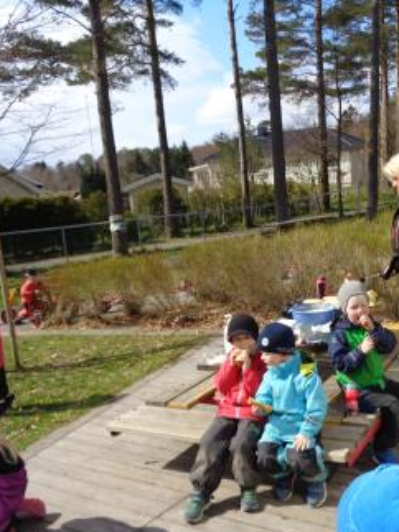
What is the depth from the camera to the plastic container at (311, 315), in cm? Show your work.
Edges: (291, 311), (337, 310)
Real span parallel to the image plane ≈ 37.5 cm
Apparent span = √((337 - 291)² + (311 - 310)²) = 46 px
Focal length ≈ 630 px
Distance = focal length × real span / apparent span = 630 × 37.5 / 46 = 513.6 cm
